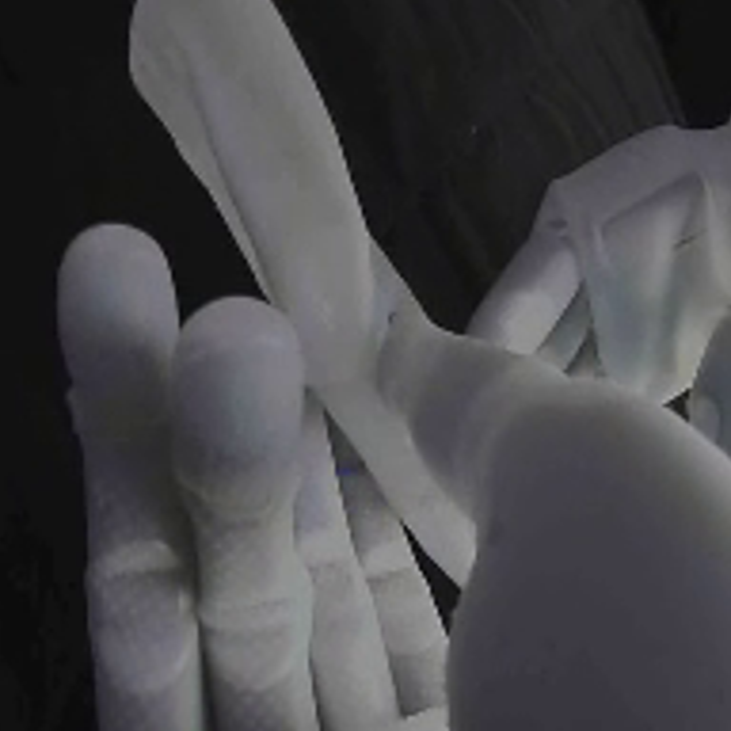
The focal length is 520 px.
sensor-to-spot at (443, 123) distance - 36 in
the spot at (382, 93) depth (from camera) - 32 in
the spot at (534, 85) behind the spot at (401, 74) (depth) - 12 in
the spot at (515, 192) distance from viewpoint - 41 in
range to the spot at (561, 5) - 54 in
straight-line distance the spot at (432, 20) to the spot at (534, 85) - 14 in
